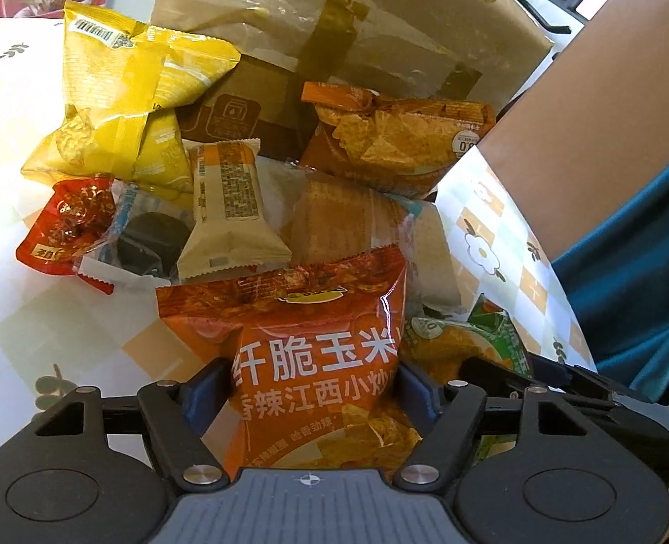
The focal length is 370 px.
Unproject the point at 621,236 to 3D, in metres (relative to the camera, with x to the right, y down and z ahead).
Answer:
(0.415, -0.053, 0.407)

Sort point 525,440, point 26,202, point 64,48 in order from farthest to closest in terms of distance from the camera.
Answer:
point 26,202 > point 64,48 > point 525,440

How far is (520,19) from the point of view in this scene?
0.199 meters

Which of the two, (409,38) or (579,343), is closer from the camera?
(409,38)

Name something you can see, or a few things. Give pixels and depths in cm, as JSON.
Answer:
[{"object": "red packet", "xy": [66, 226], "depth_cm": 18.0}, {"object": "orange corn-chip bag", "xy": [313, 340], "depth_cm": 12.1}, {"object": "beige bar", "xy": [229, 212], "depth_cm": 20.4}, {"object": "yellow bag", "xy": [130, 93], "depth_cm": 17.4}, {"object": "tipped cardboard box", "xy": [318, 44], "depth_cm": 20.5}]

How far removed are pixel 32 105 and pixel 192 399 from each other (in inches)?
10.17

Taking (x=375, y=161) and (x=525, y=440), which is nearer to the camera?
(x=525, y=440)

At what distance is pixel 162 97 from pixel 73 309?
0.439 feet

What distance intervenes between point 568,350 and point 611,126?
355mm

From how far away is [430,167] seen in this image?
9.64 inches

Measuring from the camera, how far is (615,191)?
16.72 inches

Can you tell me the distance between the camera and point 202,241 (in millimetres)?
189

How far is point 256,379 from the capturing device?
0.112 meters

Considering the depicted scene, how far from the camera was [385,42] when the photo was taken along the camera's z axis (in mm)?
210

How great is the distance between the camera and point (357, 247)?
245 millimetres

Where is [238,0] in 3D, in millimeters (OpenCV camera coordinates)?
(-55, -164, 171)

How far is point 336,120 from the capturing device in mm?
228

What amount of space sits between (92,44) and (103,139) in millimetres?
70
